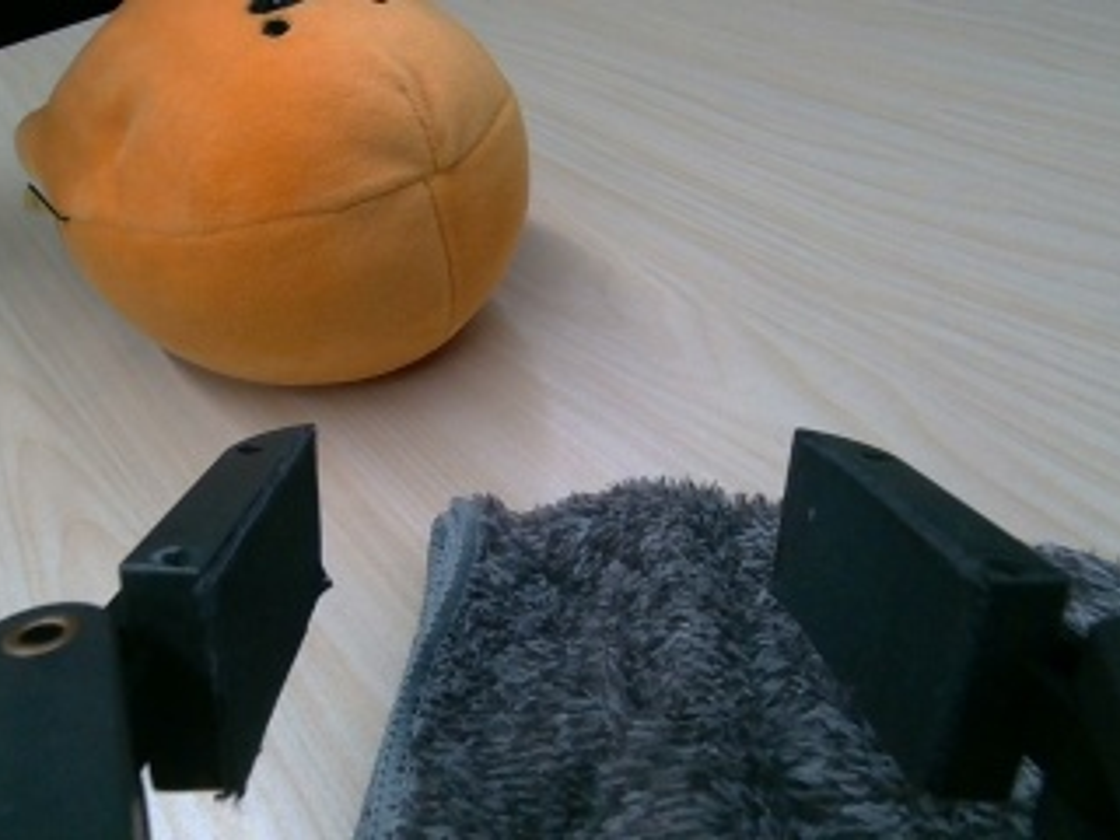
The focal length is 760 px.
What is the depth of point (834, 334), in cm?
22.5
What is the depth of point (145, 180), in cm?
17.5
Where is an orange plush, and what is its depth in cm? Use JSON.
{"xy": [271, 145], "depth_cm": 16.6}
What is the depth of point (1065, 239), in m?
0.244
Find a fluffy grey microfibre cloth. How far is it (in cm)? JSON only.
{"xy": [621, 705], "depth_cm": 12.9}
